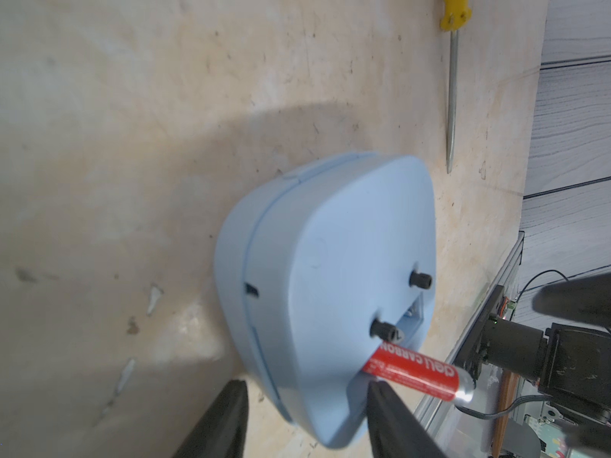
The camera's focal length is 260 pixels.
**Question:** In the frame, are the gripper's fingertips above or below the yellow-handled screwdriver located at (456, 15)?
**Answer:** below

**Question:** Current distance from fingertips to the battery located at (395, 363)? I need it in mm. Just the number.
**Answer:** 36

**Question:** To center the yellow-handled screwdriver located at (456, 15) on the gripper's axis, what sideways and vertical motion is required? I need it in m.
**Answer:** 0.098 to the right; 0.134 up

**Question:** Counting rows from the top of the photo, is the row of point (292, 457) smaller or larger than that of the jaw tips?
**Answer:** larger

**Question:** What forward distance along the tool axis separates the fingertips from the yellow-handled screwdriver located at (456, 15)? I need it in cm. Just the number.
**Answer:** 13.8

